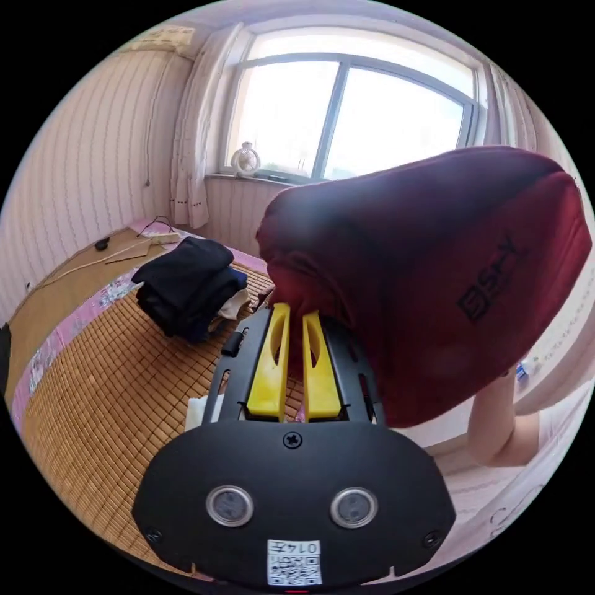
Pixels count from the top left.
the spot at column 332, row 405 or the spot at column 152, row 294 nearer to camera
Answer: spot at column 332, row 405
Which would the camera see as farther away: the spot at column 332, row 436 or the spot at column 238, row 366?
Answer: spot at column 238, row 366
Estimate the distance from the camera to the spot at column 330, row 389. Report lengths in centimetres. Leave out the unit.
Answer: 6.9
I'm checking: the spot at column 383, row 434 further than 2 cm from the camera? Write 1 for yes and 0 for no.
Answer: 1
